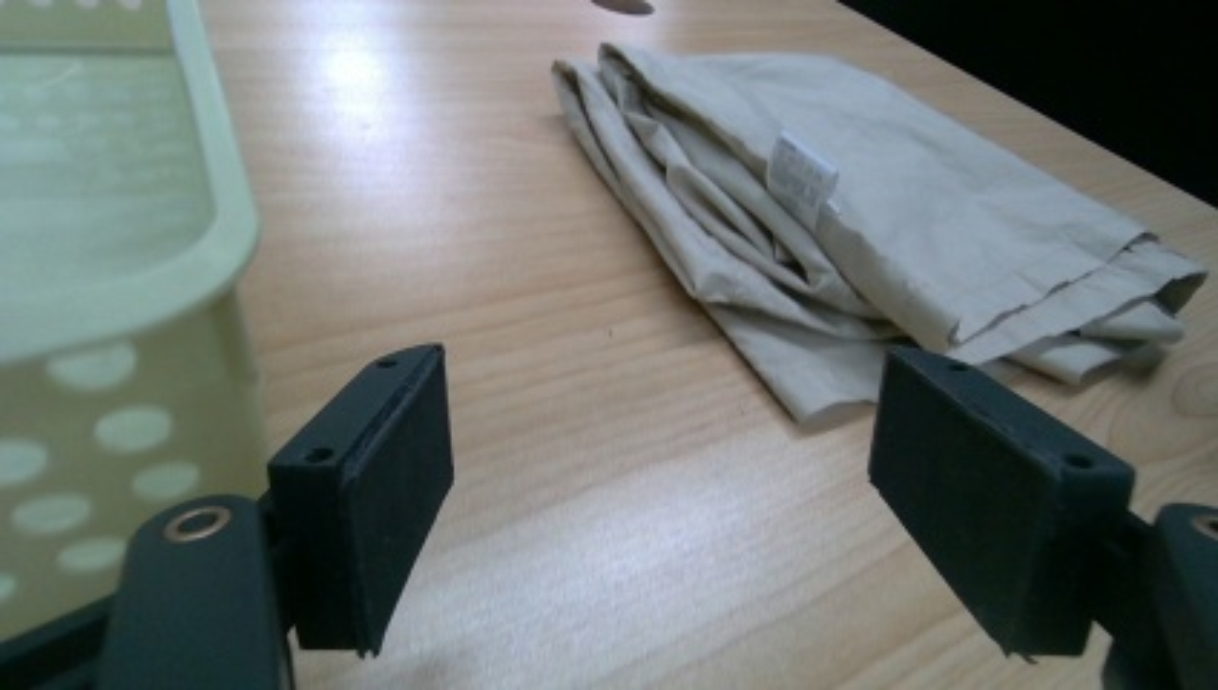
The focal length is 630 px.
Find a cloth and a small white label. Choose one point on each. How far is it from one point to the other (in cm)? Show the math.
Cloth: pixel (851, 225), depth ≈ 20.5 cm
Small white label: pixel (800, 176), depth ≈ 20.8 cm
Gap across the image ≈ 2.3 cm
Depth gap = 20.8 - 20.5 = 0.3 cm
Straight-line distance = √(gap across the image² + depth gap²) = √(2.3² + 0.3²) = 2.3 cm
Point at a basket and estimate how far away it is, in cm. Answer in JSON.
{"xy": [127, 219], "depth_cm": 20.1}
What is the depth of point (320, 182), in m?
0.235
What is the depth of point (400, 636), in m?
0.128
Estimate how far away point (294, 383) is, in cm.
16.8
